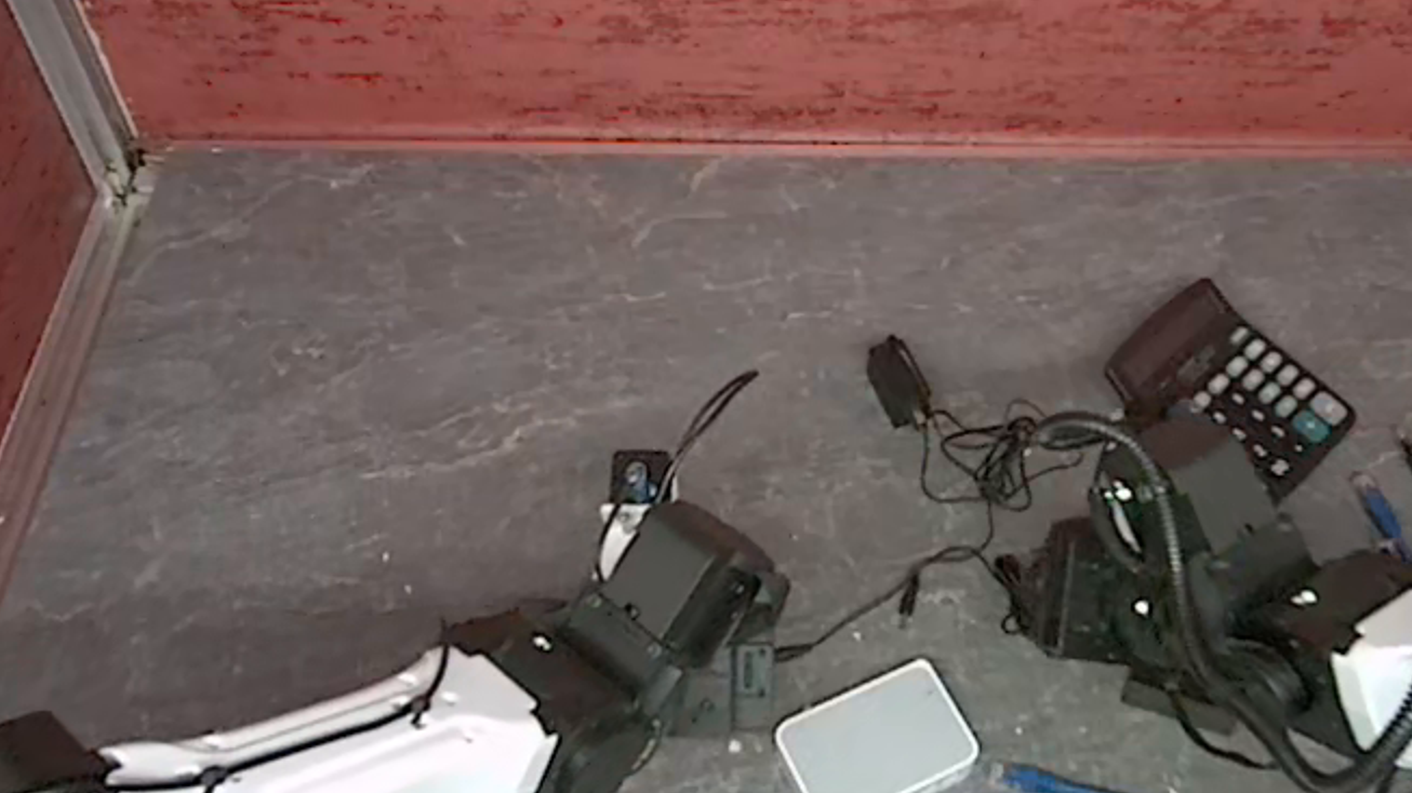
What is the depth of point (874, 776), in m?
0.90
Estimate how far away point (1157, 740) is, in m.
0.93
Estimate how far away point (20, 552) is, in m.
1.02
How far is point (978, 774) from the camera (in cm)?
91.2
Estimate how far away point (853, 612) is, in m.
0.98
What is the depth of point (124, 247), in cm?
120.4
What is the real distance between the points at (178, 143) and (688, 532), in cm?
75.6
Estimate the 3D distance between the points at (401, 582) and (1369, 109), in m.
0.82
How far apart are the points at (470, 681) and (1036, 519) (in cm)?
50.2
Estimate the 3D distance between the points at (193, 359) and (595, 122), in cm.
35.7
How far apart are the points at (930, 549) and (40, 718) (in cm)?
62.2
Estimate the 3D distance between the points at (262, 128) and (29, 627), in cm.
45.6
